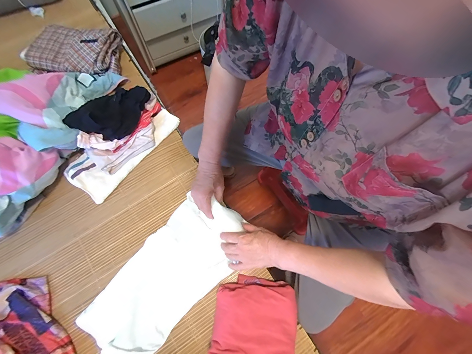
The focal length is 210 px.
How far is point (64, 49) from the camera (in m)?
0.626
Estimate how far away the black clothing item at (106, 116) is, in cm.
56.6
